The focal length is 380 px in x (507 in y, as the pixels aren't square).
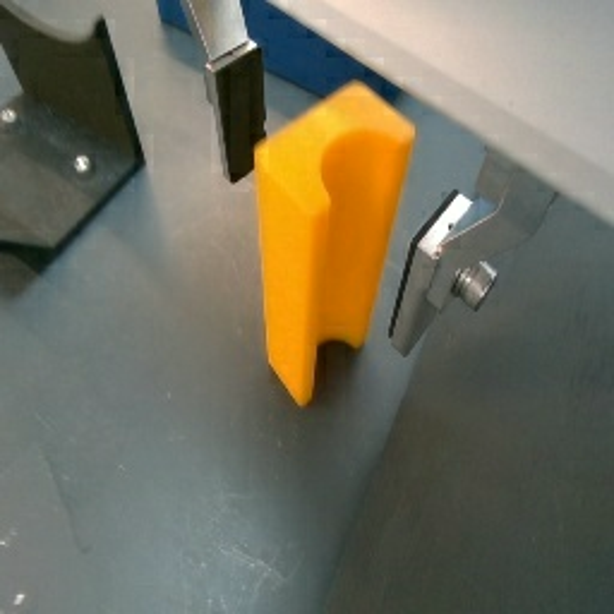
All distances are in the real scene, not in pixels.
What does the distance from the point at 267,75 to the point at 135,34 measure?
0.434 feet

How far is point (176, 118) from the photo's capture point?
0.941 feet

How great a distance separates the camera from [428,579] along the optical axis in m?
0.12

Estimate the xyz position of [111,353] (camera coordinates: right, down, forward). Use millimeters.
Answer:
(-100, 19, 198)

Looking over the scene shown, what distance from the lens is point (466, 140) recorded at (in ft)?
0.93

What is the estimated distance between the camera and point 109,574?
0.15 m

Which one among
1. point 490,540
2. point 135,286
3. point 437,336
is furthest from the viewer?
point 135,286

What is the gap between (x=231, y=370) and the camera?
0.20 m

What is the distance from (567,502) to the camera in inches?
4.22

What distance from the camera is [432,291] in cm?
11.8

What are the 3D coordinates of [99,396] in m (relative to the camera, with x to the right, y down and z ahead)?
(-0.101, 0.034, 0.187)

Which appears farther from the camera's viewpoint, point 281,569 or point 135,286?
point 135,286

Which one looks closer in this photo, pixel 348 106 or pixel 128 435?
pixel 348 106

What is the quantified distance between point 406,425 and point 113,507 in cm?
13.3

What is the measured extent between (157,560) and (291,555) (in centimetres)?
5.7

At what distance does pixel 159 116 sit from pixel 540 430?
0.29 meters

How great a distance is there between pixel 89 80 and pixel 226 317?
0.473ft

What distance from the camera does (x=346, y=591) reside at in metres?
0.14

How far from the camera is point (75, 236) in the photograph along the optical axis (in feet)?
0.76

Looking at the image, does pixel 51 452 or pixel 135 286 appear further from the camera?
pixel 135 286

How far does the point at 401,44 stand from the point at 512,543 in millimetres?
109

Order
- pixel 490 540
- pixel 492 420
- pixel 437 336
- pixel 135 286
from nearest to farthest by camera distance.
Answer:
pixel 490 540 → pixel 492 420 → pixel 437 336 → pixel 135 286

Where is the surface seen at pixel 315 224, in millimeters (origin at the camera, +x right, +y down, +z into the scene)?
(4, -18, 109)
